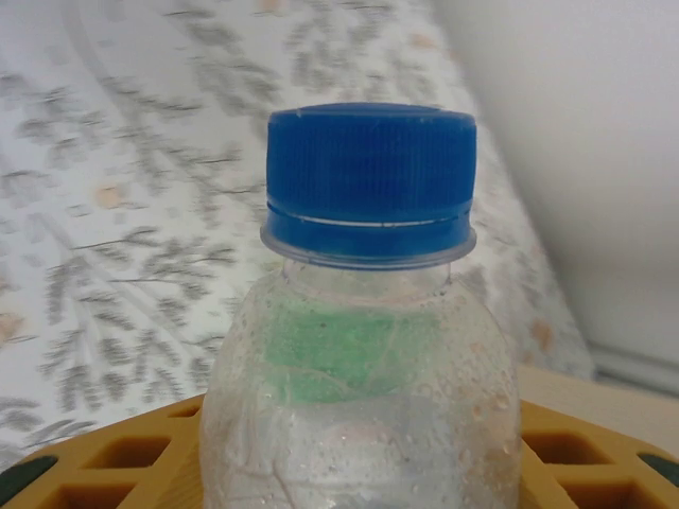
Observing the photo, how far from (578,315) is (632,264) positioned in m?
0.21

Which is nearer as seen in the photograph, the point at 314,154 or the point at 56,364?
the point at 314,154

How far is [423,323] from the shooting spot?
0.07 m

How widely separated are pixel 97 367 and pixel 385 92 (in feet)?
0.80

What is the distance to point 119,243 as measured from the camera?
7.46 inches

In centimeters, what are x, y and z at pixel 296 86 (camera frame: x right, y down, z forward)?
(-2.2, -9.8, 24.3)

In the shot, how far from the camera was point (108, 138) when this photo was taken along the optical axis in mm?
182

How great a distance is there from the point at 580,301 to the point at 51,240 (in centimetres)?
72.0

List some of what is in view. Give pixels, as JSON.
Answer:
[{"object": "clear blue-capped bottle", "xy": [366, 361]}]

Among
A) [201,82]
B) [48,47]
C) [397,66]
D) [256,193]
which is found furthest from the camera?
[397,66]

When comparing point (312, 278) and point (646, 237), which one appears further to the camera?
point (646, 237)

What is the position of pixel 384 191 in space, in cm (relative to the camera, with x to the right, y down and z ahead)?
(0.7, -0.9, 6.1)

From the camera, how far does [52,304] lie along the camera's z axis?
175 mm

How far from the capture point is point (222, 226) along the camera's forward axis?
8.77 inches

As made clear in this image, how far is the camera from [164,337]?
209mm

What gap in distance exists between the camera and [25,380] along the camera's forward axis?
17.1cm

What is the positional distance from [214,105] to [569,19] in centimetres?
28.4

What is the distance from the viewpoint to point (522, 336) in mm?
499
